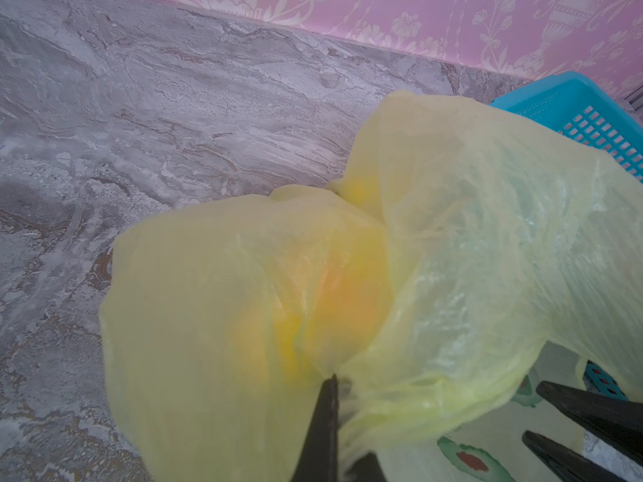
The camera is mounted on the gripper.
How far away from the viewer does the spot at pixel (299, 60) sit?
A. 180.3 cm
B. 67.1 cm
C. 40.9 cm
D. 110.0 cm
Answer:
C. 40.9 cm
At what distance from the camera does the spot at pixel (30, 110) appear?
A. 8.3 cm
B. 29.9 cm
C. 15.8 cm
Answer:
B. 29.9 cm
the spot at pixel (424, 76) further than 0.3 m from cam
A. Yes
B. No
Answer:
A. Yes
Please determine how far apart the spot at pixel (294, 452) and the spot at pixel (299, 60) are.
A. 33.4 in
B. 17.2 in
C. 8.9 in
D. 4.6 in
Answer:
B. 17.2 in
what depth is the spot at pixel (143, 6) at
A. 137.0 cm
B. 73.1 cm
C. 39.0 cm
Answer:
C. 39.0 cm
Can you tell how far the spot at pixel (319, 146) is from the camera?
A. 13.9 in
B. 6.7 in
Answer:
A. 13.9 in
